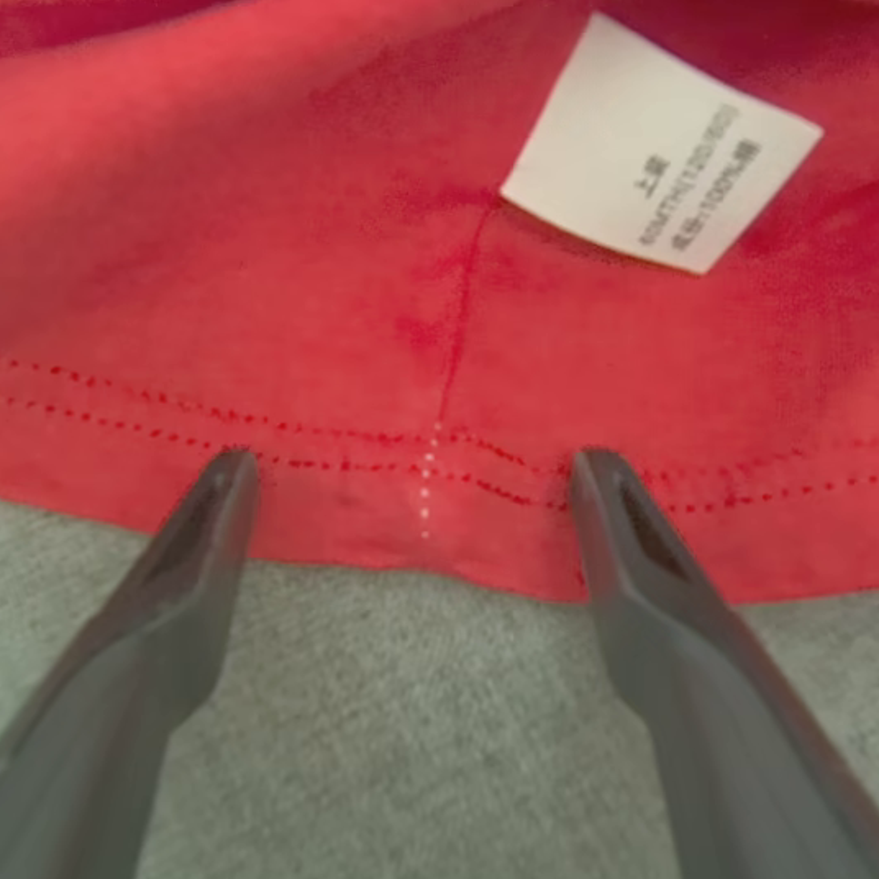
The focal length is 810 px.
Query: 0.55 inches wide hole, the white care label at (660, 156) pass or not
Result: no
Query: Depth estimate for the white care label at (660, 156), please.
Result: 0.096 meters
